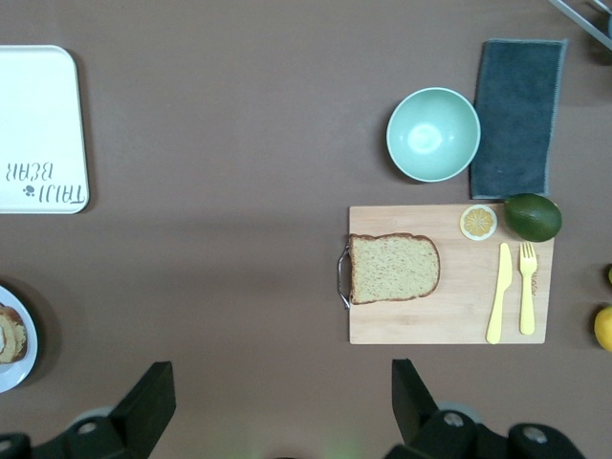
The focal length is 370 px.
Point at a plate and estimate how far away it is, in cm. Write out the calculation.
Position in the image: (43, 171)
Edges: (44, 46), (44, 212)
Apparent size = 212 − 46 = 166 px
True size ≈ 26.7 cm
Distance from the camera = focal length × true size ÷ apparent size = 370 × 26.7 ÷ 166 = 59.5 cm
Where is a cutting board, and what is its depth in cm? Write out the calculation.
Position in the image: (451, 316)
Edges: (451, 205), (451, 343)
Apparent size = 343 − 205 = 138 px
True size ≈ 23.6 cm
Distance from the camera = focal length × true size ÷ apparent size = 370 × 23.6 ÷ 138 = 63.3 cm
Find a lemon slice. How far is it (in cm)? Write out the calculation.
Position in the image: (479, 219)
Edges: (460, 222), (496, 222)
Apparent size = 496 − 460 = 36 px
True size ≈ 5.8 cm
Distance from the camera = focal length × true size ÷ apparent size = 370 × 5.8 ÷ 36 = 59.6 cm
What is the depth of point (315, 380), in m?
0.66
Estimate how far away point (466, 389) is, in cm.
64.6
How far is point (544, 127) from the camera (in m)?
0.57
